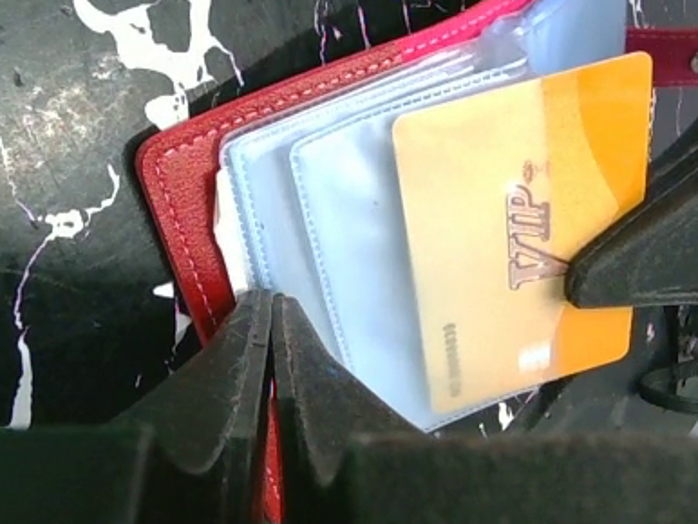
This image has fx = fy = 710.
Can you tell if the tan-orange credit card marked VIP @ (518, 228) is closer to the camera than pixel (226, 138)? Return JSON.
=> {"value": false}
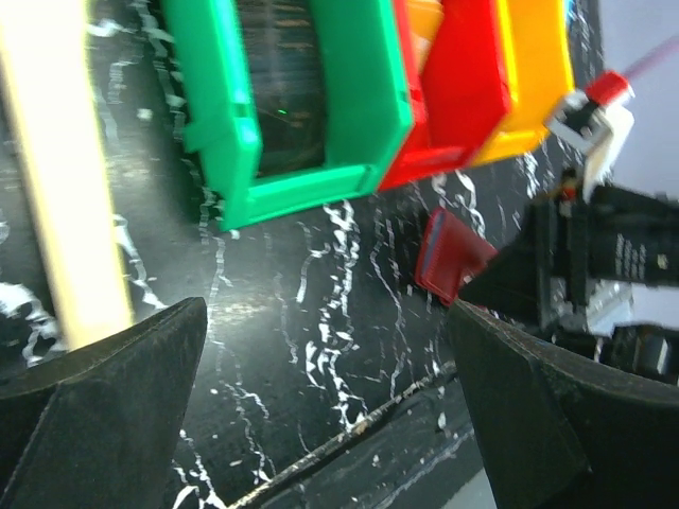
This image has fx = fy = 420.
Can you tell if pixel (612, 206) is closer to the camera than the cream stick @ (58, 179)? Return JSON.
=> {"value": false}
